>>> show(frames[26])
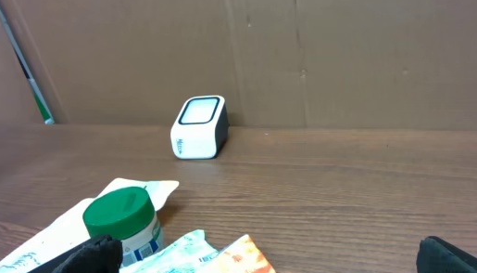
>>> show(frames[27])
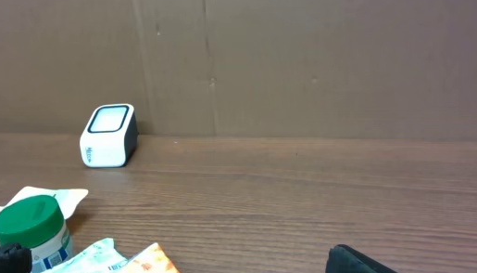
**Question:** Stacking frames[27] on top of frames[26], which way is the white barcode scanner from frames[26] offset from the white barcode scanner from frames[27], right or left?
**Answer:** right

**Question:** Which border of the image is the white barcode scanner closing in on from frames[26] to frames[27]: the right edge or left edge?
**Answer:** left edge

